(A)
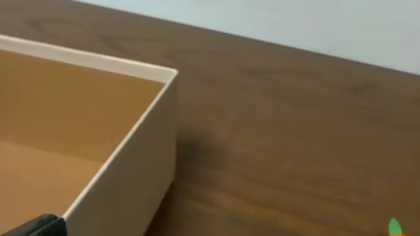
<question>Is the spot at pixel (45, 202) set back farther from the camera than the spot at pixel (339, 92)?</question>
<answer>No</answer>
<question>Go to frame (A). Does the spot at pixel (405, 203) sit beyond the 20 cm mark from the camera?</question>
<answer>Yes</answer>
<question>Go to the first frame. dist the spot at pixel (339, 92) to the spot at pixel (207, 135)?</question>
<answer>The direct distance between the spot at pixel (339, 92) and the spot at pixel (207, 135) works out to 19.0 cm.</answer>
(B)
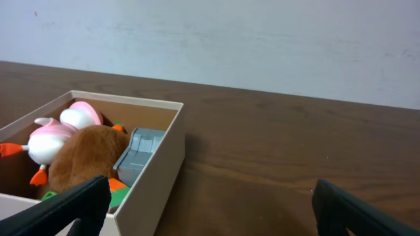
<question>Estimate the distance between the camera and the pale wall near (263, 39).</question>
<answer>The pale wall near (263, 39) lies at roughly 52.9 cm from the camera.</answer>
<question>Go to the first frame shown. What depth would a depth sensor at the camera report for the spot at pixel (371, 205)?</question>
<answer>Measured from the camera, the spot at pixel (371, 205) is 35.1 cm away.</answer>
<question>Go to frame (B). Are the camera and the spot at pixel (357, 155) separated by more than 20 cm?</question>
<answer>Yes</answer>
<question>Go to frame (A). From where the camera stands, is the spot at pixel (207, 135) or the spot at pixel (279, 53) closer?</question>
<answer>Comparing the spot at pixel (207, 135) with the spot at pixel (279, 53), the nearer to the camera is the spot at pixel (207, 135).</answer>
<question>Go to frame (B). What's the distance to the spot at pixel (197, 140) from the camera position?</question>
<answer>The camera depth at the spot at pixel (197, 140) is 40.2 cm.</answer>
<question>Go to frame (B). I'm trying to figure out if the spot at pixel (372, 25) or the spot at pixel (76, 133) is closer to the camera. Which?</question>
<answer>Between the spot at pixel (76, 133) and the spot at pixel (372, 25), the nearer to the camera turns out to be the spot at pixel (76, 133).</answer>
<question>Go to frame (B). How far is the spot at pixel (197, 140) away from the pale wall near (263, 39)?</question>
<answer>The estimated distance from the pale wall near (263, 39) to the spot at pixel (197, 140) is 31.2 cm.</answer>
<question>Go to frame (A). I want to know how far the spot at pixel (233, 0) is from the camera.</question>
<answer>Seen from the camera, the spot at pixel (233, 0) lies at a depth of 59.5 cm.</answer>
